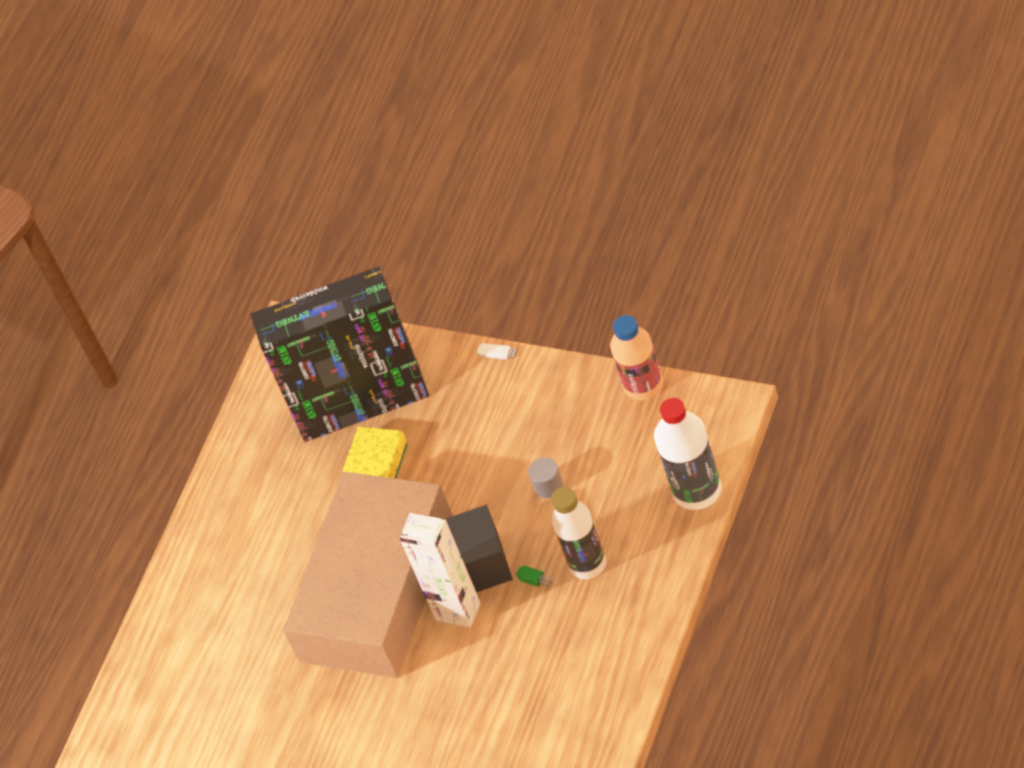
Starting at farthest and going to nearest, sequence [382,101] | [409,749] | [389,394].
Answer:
1. [382,101]
2. [389,394]
3. [409,749]

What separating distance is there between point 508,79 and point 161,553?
1.731 metres

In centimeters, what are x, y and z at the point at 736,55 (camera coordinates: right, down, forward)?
(37.7, -55.2, 571.5)

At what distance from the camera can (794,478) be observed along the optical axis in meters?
5.200

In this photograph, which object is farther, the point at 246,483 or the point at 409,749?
the point at 246,483

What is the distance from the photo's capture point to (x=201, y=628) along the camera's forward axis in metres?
4.206

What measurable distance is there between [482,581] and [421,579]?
104mm

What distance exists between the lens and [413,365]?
4.280 m

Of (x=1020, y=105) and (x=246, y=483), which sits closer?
(x=246, y=483)

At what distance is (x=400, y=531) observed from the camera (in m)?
4.131

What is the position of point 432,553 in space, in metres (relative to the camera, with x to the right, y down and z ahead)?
(-0.093, 0.199, 3.993)

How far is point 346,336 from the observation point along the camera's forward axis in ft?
13.782

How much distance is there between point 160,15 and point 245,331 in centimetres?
75.5

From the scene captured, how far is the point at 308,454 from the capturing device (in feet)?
14.193

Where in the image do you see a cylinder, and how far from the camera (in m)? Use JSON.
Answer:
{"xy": [545, 476], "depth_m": 4.182}

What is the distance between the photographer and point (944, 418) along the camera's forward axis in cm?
520.5

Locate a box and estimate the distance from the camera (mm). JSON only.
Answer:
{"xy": [440, 569], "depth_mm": 4021}

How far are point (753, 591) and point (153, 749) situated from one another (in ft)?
4.163

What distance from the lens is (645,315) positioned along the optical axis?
5.441 m
